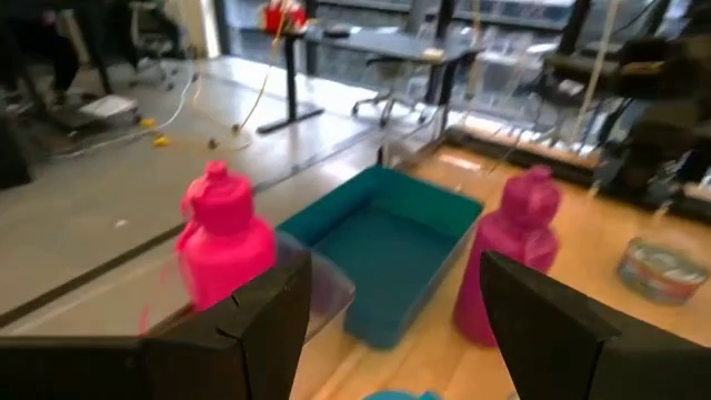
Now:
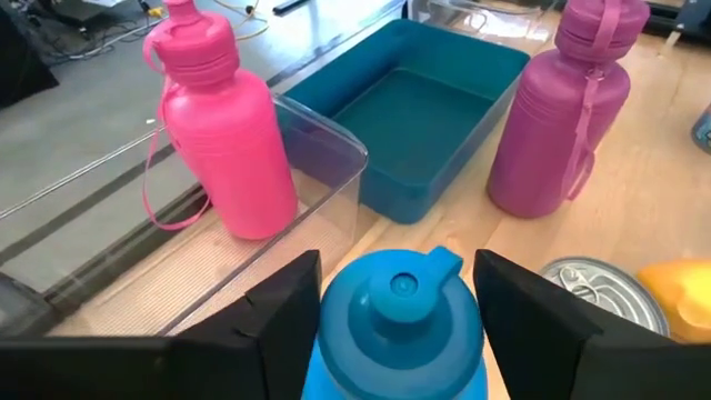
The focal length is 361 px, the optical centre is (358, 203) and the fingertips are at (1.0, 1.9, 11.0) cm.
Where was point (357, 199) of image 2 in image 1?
[341, 328]
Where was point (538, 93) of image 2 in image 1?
[490, 243]
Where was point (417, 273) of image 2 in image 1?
out of view
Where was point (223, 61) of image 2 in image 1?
[242, 214]
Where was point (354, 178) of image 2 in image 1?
[342, 312]
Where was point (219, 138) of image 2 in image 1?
[227, 272]
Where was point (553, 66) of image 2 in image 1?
[500, 224]
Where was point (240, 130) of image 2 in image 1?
[244, 266]
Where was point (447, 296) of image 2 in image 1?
out of view
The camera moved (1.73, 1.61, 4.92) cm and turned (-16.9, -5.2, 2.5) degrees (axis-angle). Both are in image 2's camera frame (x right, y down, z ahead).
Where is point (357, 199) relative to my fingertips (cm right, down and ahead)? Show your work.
Same point in image 1: (341, 328)
Lens distortion: small
With the camera's turn undone = (341, 328) rotated by (16.9, 5.2, -2.5) degrees = (377, 217)
Disparity in x = 377 − 357 = 20 px
Pixels from centre = 377 − 358 = 19 px
Depth = (focal length × move right − pixels from centre × move ahead) ÷ disparity = (361 × 1.73 − 19 × 4.92) ÷ 20 = (624.53 − 93.48) ÷ 20 = 531.05 ÷ 20 = 26.6 cm
Right of the camera = (x − centre x) × depth ÷ focal length = (357 − 358) × 26.6 ÷ 361 = -0.1 cm
Down from the camera = (y − centre y) × depth ÷ focal length = (199 − 203) × 26.6 ÷ 361 = -0.3 cm
From the fingertips = (right, down, depth) − fingertips = (-0.1, -0.3, 26.6) − (1.0, 1.9, 11.0) = (-1.1, -2.2, 15.6) cm
Between the fingers? no
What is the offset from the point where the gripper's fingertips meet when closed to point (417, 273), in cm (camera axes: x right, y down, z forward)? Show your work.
Same point in image 1: out of view, so can't triangulate
Depth by eye ≈ 9.1 cm
Right of the camera = (x − centre x) × depth ÷ focal length = (417 − 358) × 9.1 ÷ 361 = 1.5 cm
Down from the camera = (y − centre y) × depth ÷ focal length = (273 − 203) × 9.1 ÷ 361 = 1.8 cm
From the fingertips = (right, down, depth) − fingertips = (1.5, 1.8, 9.1) − (1.0, 1.9, 11.0) = (0.5, -0.1, -1.9) cm
Between the fingers? yes
